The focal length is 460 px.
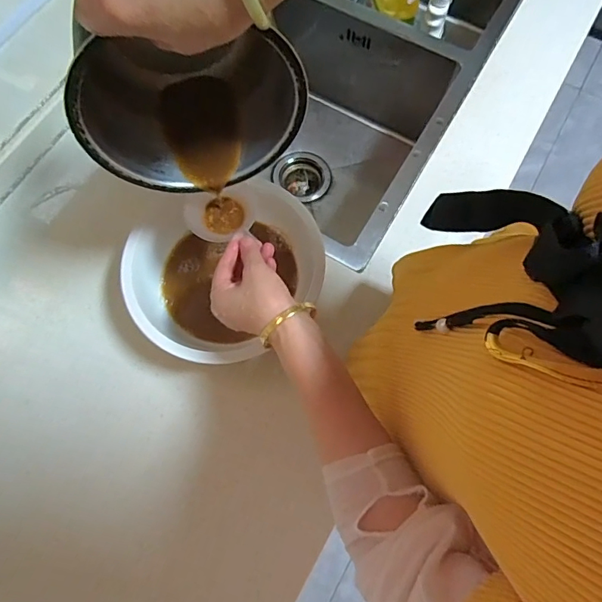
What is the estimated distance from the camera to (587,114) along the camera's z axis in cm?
156.2

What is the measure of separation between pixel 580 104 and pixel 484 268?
1.62m

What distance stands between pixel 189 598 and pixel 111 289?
0.36 m

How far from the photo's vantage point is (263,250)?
0.44m

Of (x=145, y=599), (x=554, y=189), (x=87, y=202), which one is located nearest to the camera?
(x=145, y=599)

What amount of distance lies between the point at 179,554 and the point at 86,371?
0.23 m

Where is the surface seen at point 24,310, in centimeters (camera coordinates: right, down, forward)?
(-35.0, 1.2, 57.7)

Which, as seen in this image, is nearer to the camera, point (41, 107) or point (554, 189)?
point (41, 107)

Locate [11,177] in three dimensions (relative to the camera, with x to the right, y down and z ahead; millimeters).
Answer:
(-390, -166, 615)

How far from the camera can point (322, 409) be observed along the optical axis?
34.7 centimetres

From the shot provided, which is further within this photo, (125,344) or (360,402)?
(125,344)

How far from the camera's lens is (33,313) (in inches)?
22.62

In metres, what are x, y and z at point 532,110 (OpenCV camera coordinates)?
(0.347, -0.285, 0.685)

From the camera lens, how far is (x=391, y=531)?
0.30m

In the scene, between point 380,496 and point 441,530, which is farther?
point 380,496

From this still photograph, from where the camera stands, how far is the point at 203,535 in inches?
19.56

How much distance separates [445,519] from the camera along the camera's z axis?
11.17 inches

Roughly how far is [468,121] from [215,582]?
26.76 inches

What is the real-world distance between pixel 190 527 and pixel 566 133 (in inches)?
65.23

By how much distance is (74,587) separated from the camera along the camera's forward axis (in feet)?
1.62

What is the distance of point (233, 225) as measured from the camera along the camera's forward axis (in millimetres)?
469

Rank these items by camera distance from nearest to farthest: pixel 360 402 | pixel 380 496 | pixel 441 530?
pixel 441 530, pixel 380 496, pixel 360 402

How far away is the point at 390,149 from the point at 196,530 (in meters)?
0.73
